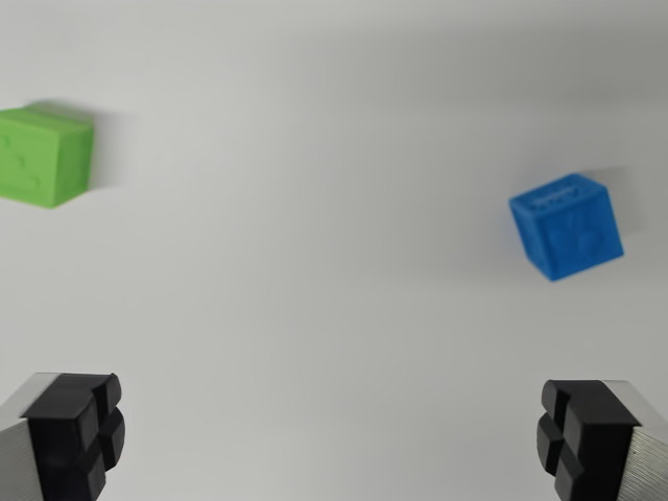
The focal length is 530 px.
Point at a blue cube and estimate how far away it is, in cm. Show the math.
Location: (567, 225)
Edges: (522, 242), (611, 209)
Size in the image = √((611 − 522)² + (242 − 209)²) = 95 px
Real size ≈ 6.7 cm
Distance = focal length × real size ÷ size in the image = 530 × 6.7 ÷ 95 = 37.4 cm
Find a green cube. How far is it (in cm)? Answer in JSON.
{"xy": [42, 157], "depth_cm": 35.6}
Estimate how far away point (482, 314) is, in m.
0.453
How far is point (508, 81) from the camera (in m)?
0.394
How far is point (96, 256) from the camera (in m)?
0.432
